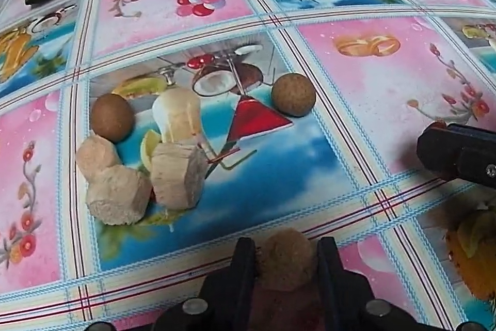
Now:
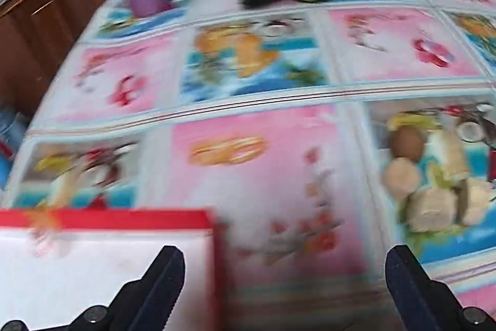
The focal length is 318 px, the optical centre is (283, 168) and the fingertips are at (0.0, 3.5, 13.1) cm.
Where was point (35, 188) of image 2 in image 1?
out of view
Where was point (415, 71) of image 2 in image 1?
[166, 28]
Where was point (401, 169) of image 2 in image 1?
[90, 150]
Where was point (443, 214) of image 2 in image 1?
[112, 201]
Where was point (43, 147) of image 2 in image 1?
out of view
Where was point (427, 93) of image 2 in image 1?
[168, 49]
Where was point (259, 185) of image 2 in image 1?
out of view
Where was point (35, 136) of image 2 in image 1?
out of view
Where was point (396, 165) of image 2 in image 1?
[85, 146]
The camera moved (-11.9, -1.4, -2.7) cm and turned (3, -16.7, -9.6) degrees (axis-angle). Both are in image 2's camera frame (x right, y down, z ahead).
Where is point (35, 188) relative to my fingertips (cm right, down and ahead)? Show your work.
Same point in image 1: out of view, so can't triangulate
Depth ≈ 20.2 cm
Right of the camera ≈ -20.4 cm
Down from the camera ≈ 1.7 cm
From the fingertips = (right, down, depth) - fingertips = (-20.4, 1.7, 20.2) - (0.0, 3.5, 13.1) = (-20.4, -1.8, 7.1) cm
Would the fingertips close on that exact spot? no
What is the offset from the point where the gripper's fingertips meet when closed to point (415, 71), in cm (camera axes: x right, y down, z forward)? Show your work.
Same point in image 1: (166, 28)
Lens distortion: too large to triangulate
Depth ≈ 24.9 cm
Right of the camera ≈ 11.4 cm
Down from the camera ≈ -8.4 cm
From the fingertips = (right, down, depth) - fingertips = (11.4, -8.4, 24.9) - (0.0, 3.5, 13.1) = (11.4, -11.9, 11.8) cm
Would the fingertips close on that exact spot? no
